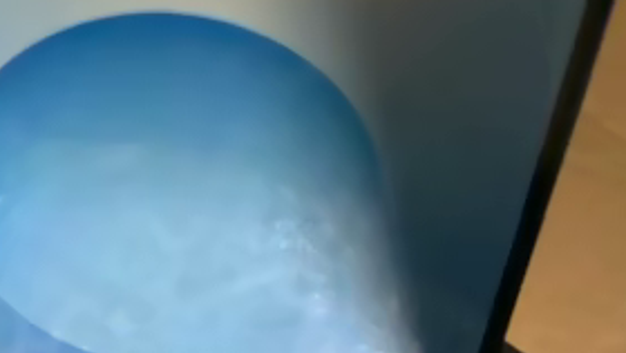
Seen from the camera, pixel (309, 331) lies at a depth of 89 mm.
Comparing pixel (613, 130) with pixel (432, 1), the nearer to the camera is pixel (432, 1).
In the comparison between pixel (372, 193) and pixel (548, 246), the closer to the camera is pixel (372, 193).
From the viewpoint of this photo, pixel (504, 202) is 84 mm away.
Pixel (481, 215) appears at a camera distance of 84 mm.
